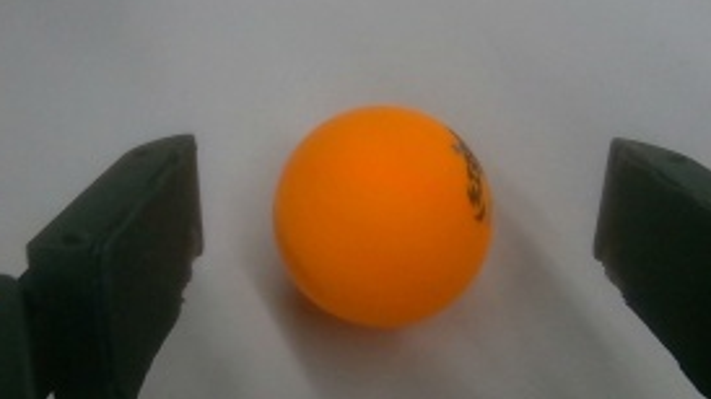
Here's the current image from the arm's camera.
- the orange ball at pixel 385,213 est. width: 0.038 m.
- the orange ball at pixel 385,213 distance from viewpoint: 0.093 m.
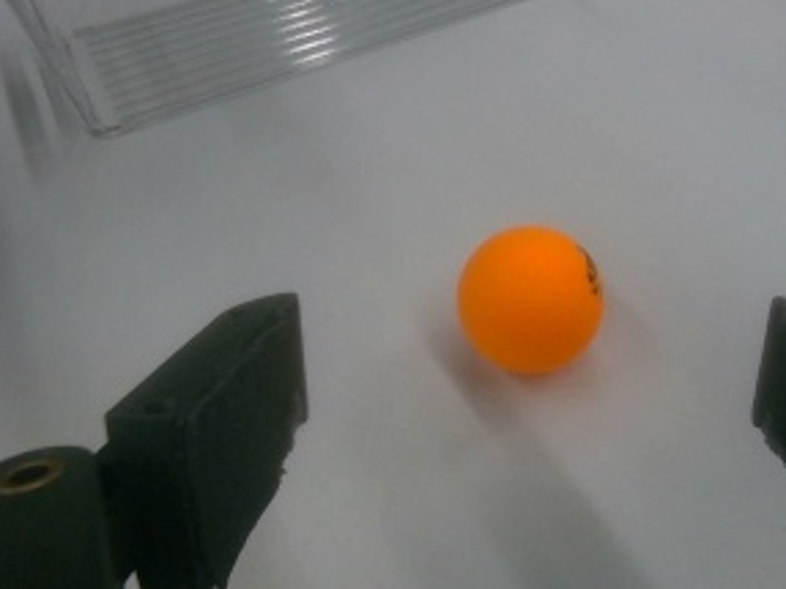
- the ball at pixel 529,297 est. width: 0.038 m.
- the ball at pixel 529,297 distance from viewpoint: 0.152 m.
